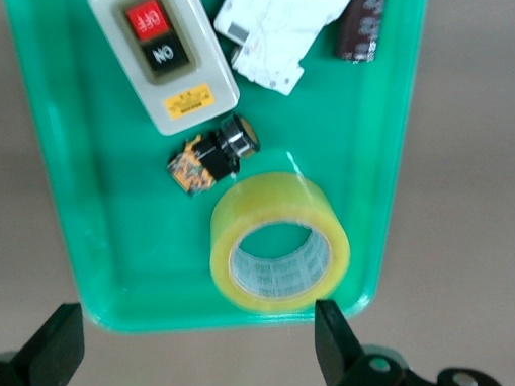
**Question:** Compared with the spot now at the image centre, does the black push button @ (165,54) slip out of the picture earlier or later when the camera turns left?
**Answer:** Later.

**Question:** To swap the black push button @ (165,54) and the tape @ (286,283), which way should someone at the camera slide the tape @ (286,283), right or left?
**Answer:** Left.

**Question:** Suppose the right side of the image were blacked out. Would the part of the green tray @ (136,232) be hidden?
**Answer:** No.

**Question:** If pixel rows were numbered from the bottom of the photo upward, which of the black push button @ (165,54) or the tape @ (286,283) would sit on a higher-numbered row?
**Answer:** The black push button.

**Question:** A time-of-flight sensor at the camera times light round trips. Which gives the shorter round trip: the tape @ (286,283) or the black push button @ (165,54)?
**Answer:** The black push button.

